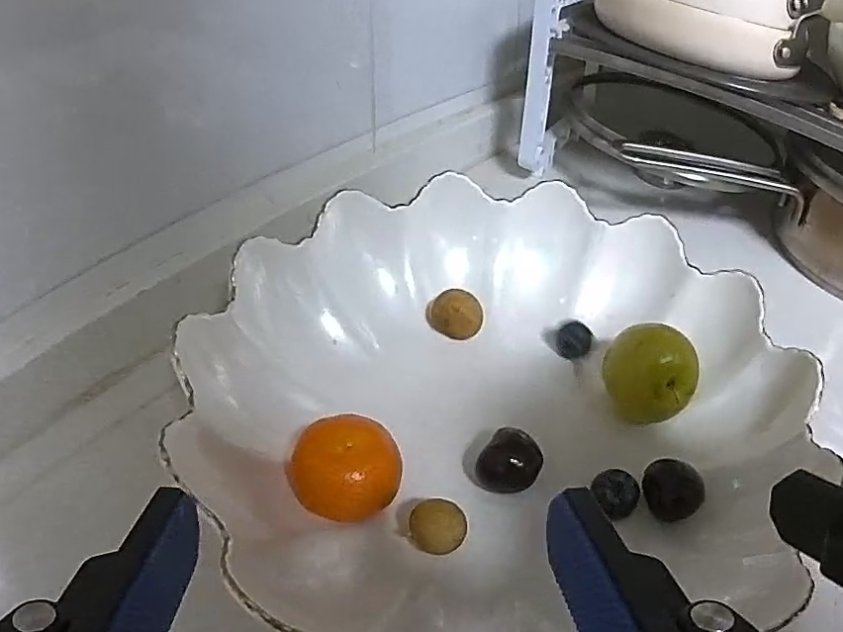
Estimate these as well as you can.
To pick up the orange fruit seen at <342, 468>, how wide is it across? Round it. 2 inches
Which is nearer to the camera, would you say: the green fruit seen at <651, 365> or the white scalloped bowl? the green fruit
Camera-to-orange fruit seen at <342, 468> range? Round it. 9 inches
